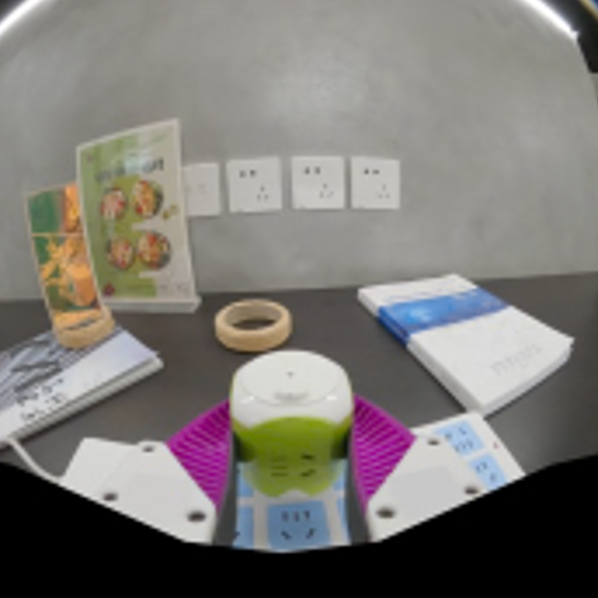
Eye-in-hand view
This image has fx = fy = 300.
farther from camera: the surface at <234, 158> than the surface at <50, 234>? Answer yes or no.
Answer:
Yes.
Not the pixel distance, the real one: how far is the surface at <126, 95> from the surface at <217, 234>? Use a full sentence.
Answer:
Measured in 3D, the distance from the surface at <126, 95> to the surface at <217, 234> is 32.0 centimeters.
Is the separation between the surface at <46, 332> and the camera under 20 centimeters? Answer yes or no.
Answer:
No.
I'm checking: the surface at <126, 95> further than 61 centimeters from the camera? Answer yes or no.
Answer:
No.
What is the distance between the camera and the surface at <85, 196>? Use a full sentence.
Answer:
The surface at <85, 196> appears at a camera distance of 40.8 centimeters.
